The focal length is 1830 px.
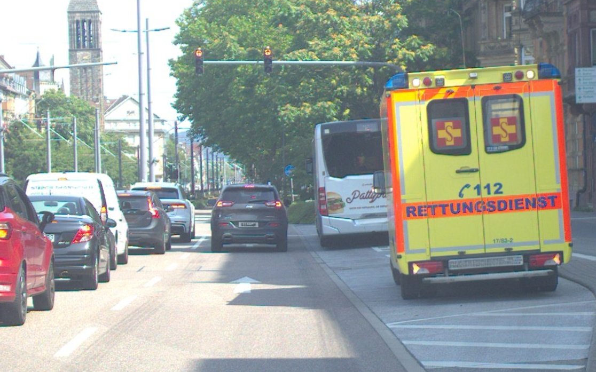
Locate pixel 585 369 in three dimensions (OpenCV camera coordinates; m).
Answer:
(2.22, 1.41, 14.15)

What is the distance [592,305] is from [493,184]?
2.15 meters

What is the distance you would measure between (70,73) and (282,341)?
145 ft

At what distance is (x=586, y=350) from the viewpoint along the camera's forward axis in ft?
50.2

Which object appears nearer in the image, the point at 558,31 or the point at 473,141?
the point at 473,141

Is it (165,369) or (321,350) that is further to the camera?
(321,350)

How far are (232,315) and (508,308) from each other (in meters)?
3.15

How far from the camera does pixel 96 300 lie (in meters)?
23.9

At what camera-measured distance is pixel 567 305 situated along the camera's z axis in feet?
67.7

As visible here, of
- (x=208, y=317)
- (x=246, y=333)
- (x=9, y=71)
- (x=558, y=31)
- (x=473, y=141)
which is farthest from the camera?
(x=558, y=31)

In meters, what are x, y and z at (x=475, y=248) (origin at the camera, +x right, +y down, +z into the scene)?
(2.11, 0.74, 21.80)

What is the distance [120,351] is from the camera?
16.2m

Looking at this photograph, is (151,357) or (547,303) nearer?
(151,357)

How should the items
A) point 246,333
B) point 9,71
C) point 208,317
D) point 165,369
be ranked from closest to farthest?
point 165,369, point 246,333, point 208,317, point 9,71

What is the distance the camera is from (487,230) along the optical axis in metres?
21.8

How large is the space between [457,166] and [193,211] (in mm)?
28105

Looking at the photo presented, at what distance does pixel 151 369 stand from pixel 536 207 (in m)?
7.95

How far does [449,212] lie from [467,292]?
2471 millimetres

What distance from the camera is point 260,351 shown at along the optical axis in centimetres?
1650

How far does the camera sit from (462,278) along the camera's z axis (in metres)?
21.6

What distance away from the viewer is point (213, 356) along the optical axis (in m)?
15.9

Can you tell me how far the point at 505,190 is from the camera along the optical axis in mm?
21792

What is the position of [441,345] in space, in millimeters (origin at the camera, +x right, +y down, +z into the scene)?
(1312, 1444, 16713)
